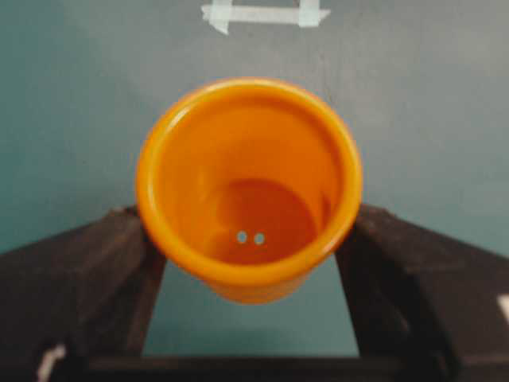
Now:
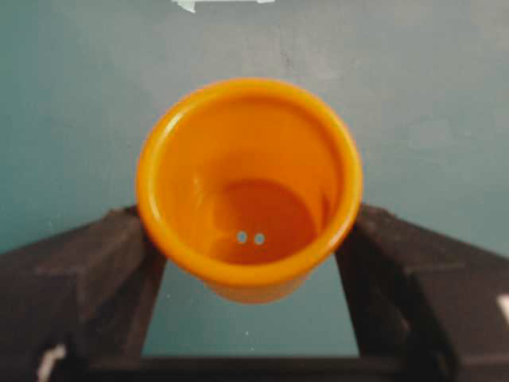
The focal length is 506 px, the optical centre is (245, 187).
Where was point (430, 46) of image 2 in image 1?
[496, 89]
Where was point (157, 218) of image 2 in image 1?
moved
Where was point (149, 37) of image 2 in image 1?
[172, 58]
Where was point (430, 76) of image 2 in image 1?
[495, 128]
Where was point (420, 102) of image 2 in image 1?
[482, 160]
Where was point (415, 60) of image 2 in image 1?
[478, 106]
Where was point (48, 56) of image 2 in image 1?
[56, 74]
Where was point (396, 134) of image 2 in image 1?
[454, 200]
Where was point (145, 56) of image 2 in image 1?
[166, 81]
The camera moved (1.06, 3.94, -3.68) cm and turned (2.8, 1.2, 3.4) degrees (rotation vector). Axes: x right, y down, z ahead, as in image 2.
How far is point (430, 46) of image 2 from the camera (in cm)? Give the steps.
Match in image 1: (496, 89)
Lens distortion: small
Corrected for the turn = (496, 89) rotated by (-2.8, -1.2, -3.4) degrees = (475, 101)
Parallax in y = 101 - 46 = 55 px
Pixels from centre = 101 - 187 = -86 px
Depth = (focal length * move down - pixels from centre * move ahead) / parallax = (506 * 3.94 - (-86) * (-3.68)) / 55 = (1993.64 - 316.48) / 55 = 1677.16 / 55 = 30.5 cm
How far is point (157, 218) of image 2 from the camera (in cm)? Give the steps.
Match in image 1: it moved, so can't triangulate
Depth by eye ~ 11.3 cm
